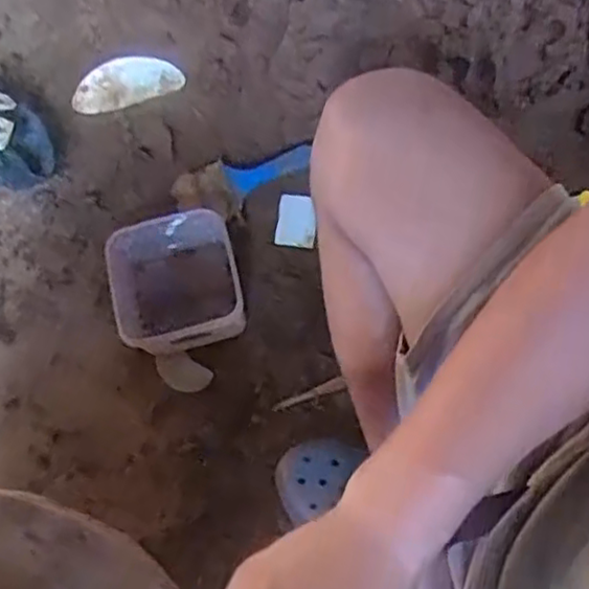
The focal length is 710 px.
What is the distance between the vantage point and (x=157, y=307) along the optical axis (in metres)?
0.818

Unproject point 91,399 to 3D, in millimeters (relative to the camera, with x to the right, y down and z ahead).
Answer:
(-229, 118, 806)

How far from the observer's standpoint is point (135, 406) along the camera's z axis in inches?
31.51

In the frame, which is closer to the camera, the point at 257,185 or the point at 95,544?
the point at 95,544

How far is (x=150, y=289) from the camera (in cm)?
81.1

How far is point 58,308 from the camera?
83.6 cm

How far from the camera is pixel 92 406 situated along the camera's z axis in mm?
804

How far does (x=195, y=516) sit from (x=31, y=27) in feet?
2.167

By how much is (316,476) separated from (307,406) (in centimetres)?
10.3

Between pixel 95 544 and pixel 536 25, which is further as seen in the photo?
pixel 536 25

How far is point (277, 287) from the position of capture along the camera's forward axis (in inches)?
32.54

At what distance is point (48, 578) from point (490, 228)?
1.292 ft

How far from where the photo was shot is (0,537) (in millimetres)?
502

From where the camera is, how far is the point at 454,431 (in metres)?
0.384

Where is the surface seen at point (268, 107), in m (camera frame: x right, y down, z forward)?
(-0.032, -0.227, 0.871)

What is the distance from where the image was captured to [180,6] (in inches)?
37.43

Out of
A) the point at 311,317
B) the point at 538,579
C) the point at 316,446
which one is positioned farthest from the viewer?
the point at 311,317

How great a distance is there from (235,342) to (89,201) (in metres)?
0.252

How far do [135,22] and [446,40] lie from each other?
0.425 meters

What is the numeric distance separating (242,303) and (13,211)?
12.11 inches

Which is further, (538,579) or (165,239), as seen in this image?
(165,239)

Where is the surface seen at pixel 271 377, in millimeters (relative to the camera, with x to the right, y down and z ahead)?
(-26, 92, 794)

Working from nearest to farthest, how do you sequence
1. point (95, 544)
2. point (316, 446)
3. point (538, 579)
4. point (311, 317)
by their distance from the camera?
1. point (538, 579)
2. point (95, 544)
3. point (316, 446)
4. point (311, 317)
